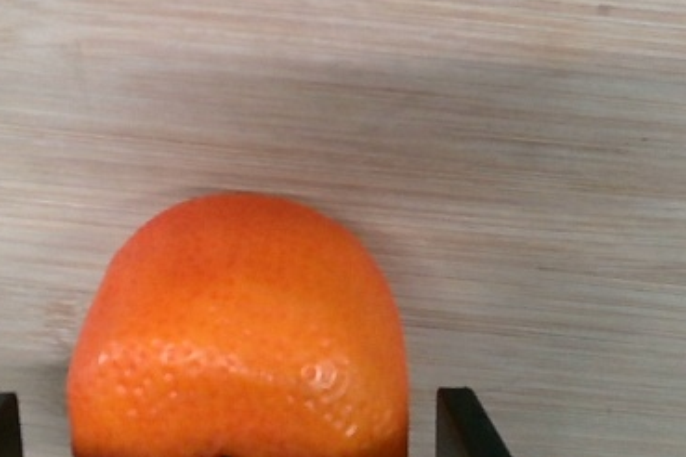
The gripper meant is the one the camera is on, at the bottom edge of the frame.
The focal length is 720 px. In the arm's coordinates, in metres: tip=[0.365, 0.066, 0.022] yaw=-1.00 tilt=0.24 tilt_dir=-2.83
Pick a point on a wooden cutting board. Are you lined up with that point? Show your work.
Wooden cutting board: pixel (588, 138)
Going straight down, the gripper lands at: (231, 437)
Error right in the image ≈ 0.077 m
Error up in the image ≈ 0.067 m
Image right, in the arm's axes = (cos(yaw), sin(yaw)) = (cos(-1.00), sin(-1.00)) = (0.540, -0.841)
Image up, in the arm's axes = (-sin(yaw), cos(yaw)) = (0.841, 0.540)
Move = error right × image right + error up × image up = 0.077 × (0.540, -0.841) + 0.067 × (0.841, 0.540) = (0.098, -0.029) m
Goal = tip + move = (0.365, 0.066) + (0.098, -0.029) = (0.463, 0.037) m
Distance to move = √(0.098² + (-0.029)²) = 0.102 m
Lined up (within 0.02 m)? 0.102 ≥ 0.02, so no
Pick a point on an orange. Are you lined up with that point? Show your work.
Orange: pixel (237, 391)
Going straight down, the gripper lands at: (231, 437)
Error right in the image ≈ 0.006 m
Error up in the image ≈ 0.039 m
Image right, in the arm's axes = (cos(yaw), sin(yaw)) = (cos(-1.00), sin(-1.00)) = (0.540, -0.841)
Image up, in the arm's axes = (-sin(yaw), cos(yaw)) = (0.841, 0.540)
Move = error right × image right + error up × image up = 0.006 × (0.540, -0.841) + 0.039 × (0.841, 0.540) = (0.036, 0.016) m
Goal = tip + move = (0.365, 0.066) + (0.036, 0.016) = (0.401, 0.082) m
Distance to move = √(0.036² + 0.016²) = 0.039 m
Lined up (within 0.02 m)? 0.039 ≥ 0.02, so no
